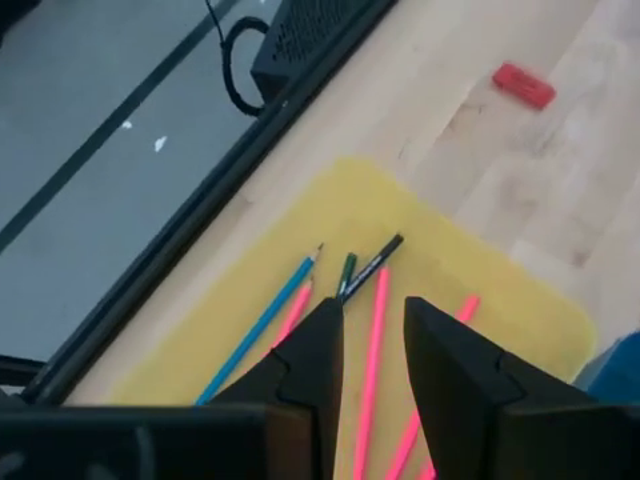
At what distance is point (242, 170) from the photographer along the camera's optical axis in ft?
1.194

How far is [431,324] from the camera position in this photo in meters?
0.086

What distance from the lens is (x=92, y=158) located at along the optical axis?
156.4 centimetres

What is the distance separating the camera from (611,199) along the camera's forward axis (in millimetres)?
306

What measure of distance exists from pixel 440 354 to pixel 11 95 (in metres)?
2.204

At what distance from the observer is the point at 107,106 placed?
164.7cm

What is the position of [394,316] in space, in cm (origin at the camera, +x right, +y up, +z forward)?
(5.3, -5.5, 30.5)

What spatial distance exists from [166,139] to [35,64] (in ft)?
2.609

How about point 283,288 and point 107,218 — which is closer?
point 283,288

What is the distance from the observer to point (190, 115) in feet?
5.074

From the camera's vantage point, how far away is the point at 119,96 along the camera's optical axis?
165.2 centimetres

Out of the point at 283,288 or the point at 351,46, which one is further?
the point at 351,46

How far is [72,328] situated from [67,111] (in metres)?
0.868

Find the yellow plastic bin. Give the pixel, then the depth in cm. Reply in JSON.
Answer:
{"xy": [466, 267], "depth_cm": 30.8}

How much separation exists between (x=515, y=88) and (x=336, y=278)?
0.217m

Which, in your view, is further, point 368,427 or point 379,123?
point 379,123

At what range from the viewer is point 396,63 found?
1.271 feet

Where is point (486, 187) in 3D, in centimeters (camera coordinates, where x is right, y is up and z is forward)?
(12.8, 4.1, 32.8)
